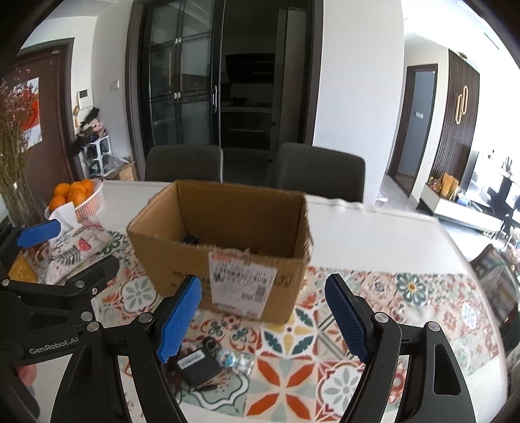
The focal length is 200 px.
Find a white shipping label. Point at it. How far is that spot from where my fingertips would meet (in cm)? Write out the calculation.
Where the fingertips would meet: pixel (264, 279), depth ≈ 12.9 cm
White shipping label: pixel (242, 280), depth ≈ 22.6 cm
Forward = object depth - fingertip depth = 22.6 - 12.9 = 9.7 cm
Right of the fingertips ≈ -2.5 cm
Down from the fingertips ≈ 2.9 cm
Straight-line distance = √(forward² + right² + down²) = √(9.7² + (-2.5)² + 2.9²) = 10.4 cm
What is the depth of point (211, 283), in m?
0.244
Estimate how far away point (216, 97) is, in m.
1.256
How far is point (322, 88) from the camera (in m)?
1.044
